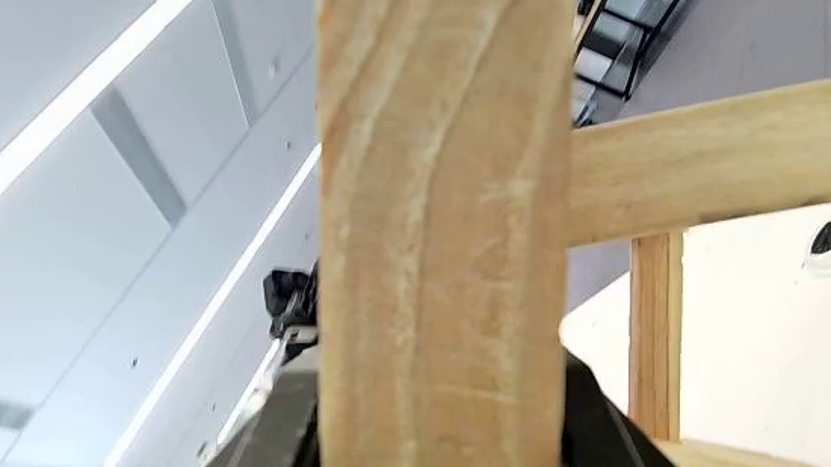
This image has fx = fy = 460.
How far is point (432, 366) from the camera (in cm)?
6.0
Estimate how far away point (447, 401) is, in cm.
6.0
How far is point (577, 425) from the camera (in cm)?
6.4
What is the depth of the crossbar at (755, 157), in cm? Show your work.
Actual span: about 2.5 cm
Edge pixels: (744, 95), (765, 212)
Apparent span = sqrt((765 - 744)^2 + (212 - 95)^2) = 119 px
Depth = focal length * actual span / apparent span = 460 * 2.5 / 119 = 9.7 cm
